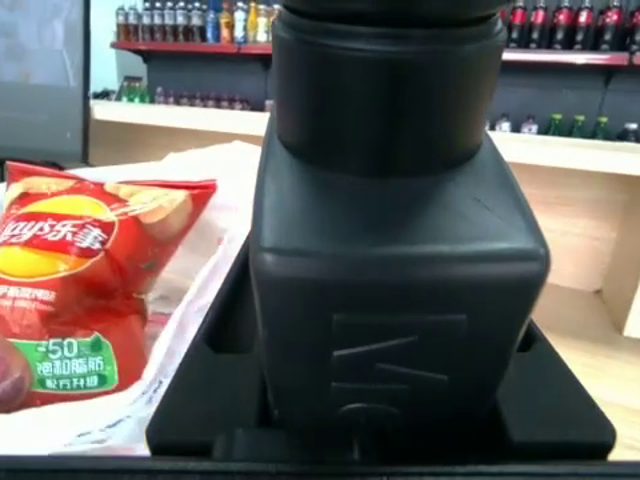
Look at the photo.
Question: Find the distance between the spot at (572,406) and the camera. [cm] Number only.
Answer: 7.1

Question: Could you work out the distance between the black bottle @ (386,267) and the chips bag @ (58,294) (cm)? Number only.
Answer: 25.9

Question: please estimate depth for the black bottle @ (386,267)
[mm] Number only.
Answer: 54

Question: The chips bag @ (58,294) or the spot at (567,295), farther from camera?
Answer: spot at (567,295)

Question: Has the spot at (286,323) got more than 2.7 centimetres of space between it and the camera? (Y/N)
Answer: Y.

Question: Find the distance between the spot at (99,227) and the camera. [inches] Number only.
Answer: 11.2

